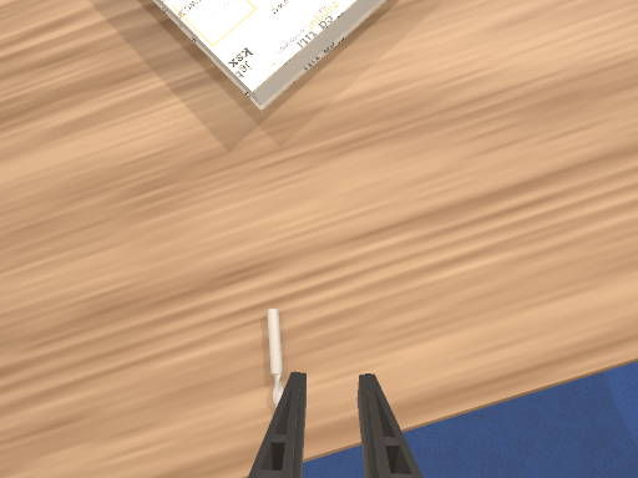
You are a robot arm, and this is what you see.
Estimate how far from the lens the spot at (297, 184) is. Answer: Around 6.1 in
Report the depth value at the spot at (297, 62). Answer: Around 6.2 in
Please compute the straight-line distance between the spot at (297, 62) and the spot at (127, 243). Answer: Around 4.6 in
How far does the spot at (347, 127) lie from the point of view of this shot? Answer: Around 6.2 in
